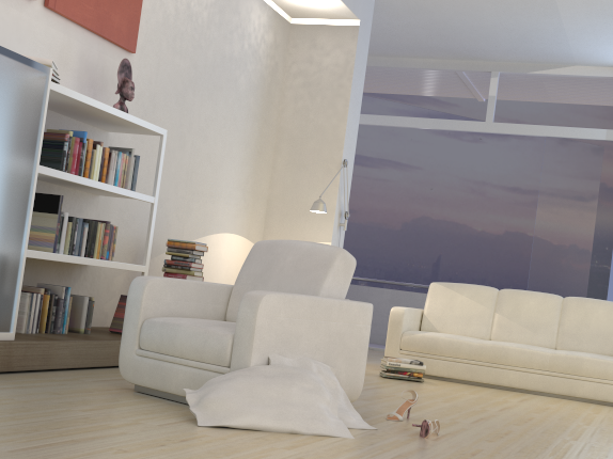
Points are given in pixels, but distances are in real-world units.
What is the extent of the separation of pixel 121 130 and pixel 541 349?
3.77 meters

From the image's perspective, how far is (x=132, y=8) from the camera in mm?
6709

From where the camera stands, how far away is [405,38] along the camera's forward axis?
1077 centimetres

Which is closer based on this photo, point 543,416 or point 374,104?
point 543,416

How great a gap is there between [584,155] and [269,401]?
772cm

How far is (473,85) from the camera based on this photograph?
12.1m

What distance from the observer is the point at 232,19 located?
8.20m

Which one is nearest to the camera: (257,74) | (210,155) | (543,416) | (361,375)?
(361,375)

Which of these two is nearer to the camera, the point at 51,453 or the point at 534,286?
the point at 51,453

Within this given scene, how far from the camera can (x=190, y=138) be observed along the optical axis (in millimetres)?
7715

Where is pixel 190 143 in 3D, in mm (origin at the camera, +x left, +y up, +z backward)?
(932, 692, -7722)

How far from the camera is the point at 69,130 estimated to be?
563 centimetres

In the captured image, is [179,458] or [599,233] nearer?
[179,458]

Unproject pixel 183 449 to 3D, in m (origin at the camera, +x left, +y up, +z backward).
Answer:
(0.42, -0.76, -3.26)

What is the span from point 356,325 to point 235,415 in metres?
1.04

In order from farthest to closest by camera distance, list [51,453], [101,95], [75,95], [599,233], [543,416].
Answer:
[599,233]
[101,95]
[543,416]
[75,95]
[51,453]

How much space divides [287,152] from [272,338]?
16.8 ft

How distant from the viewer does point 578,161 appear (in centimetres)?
1076

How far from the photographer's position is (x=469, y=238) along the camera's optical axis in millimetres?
16580

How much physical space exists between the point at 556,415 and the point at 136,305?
295 centimetres

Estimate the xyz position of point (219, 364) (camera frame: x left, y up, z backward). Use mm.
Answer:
(393, -612, -4294)

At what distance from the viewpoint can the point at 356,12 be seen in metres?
8.97

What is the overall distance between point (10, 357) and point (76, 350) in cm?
56
